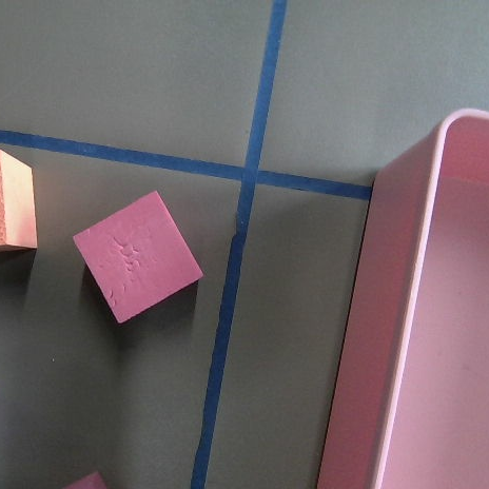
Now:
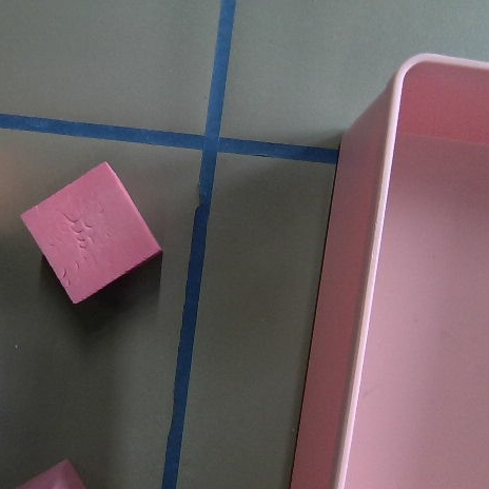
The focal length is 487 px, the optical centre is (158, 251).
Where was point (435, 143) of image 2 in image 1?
[464, 186]
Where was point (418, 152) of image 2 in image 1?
[448, 193]
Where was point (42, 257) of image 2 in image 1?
[86, 276]
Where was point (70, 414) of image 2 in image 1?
[101, 428]
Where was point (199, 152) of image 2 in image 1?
[238, 183]
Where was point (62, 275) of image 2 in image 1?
[109, 296]
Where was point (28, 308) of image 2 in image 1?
[67, 323]
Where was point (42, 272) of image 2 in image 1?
[83, 290]
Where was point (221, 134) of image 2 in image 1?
[260, 167]
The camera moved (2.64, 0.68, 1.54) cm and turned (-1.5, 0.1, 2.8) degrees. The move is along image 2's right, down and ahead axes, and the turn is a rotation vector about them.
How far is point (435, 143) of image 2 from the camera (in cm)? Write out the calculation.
Match in image 1: (464, 186)
Lens distortion: small
Corrected for the turn = (464, 186) rotated by (1.5, -0.1, -2.8) degrees = (460, 158)
Parallax in x = 460 - 435 = 25 px
Pixels from centre = 460 - 158 = 302 px
Depth = (focal length × move right - pixels from centre × move ahead) / parallax = (487 × 2.64 - 302 × 1.54) / 25 = (1285.68 - 465.08) / 25 = 820.6 / 25 = 32.8 cm
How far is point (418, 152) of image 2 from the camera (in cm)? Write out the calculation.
Match in image 1: (448, 193)
Lens distortion: small
Corrected for the turn = (448, 193) rotated by (1.5, -0.1, -2.8) degrees = (444, 166)
Parallax in x = 444 - 418 = 26 px
Pixels from centre = 444 - 158 = 286 px
Depth = (focal length × move right - pixels from centre × move ahead) / parallax = (487 × 2.64 - 286 × 1.54) / 26 = (1285.68 - 440.44) / 26 = 845.24 / 26 = 32.5 cm
